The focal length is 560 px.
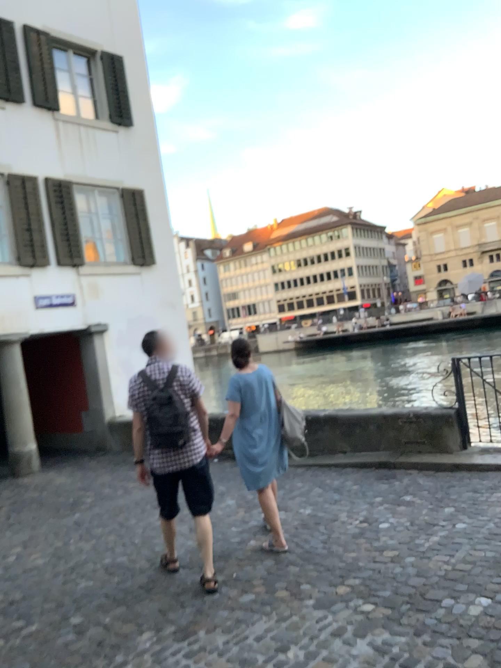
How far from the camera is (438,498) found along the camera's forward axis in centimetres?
495

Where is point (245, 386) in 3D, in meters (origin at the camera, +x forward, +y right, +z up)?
(4.20, -0.03, -0.44)

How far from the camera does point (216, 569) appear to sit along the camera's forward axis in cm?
393

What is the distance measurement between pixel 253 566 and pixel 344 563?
631 millimetres

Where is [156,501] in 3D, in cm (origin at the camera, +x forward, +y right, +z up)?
(390, -64, -120)

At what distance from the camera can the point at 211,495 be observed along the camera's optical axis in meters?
3.98

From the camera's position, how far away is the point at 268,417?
13.9 feet

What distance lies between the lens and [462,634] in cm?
270

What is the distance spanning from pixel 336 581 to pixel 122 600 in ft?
4.47

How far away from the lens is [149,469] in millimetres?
3734

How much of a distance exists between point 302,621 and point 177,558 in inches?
56.6

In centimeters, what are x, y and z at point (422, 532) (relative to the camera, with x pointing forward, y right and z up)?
(413, 127, -150)

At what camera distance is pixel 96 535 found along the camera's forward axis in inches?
196

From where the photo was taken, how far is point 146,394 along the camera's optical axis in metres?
3.68

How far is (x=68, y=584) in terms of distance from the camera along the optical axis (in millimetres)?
3961
